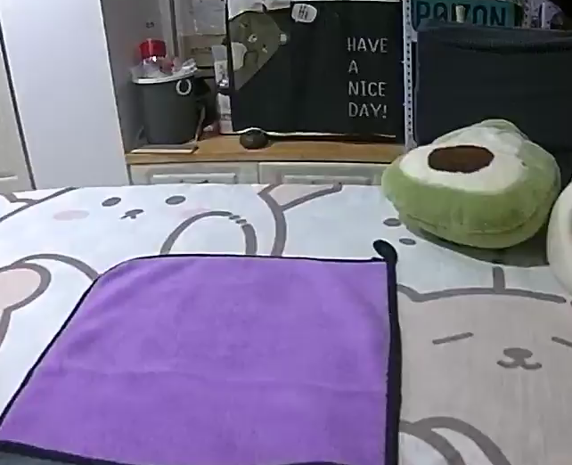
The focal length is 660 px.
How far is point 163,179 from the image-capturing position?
8.082ft

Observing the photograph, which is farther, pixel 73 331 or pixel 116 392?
pixel 73 331

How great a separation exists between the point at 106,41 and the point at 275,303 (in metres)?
1.93

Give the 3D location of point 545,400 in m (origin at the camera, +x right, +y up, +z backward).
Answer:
(0.190, -0.116, -0.445)

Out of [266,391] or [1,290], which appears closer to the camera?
[266,391]

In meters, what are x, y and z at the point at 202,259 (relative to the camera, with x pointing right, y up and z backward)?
(-0.081, -0.026, -0.645)

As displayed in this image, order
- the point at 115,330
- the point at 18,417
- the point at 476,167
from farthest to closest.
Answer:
1. the point at 476,167
2. the point at 115,330
3. the point at 18,417

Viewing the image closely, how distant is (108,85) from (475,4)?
1290 mm

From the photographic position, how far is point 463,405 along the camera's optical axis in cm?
44.8

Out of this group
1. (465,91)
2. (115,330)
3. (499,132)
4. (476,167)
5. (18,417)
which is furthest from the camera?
(465,91)

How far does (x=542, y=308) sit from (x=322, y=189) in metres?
0.32

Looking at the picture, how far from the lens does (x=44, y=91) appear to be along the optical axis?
7.726 feet

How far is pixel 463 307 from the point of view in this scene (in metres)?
0.56

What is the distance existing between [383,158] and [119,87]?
38.76 inches

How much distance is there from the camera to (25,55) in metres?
2.30

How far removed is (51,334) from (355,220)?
338mm

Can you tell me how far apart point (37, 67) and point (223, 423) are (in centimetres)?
220.6

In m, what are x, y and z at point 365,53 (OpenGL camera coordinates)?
(0.267, 0.616, -2.200)

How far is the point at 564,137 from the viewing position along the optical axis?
1313 millimetres

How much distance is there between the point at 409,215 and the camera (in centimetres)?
64.9

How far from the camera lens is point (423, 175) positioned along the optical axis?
635mm

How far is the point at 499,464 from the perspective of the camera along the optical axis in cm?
39.3

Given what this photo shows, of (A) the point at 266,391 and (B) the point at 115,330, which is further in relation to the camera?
(B) the point at 115,330
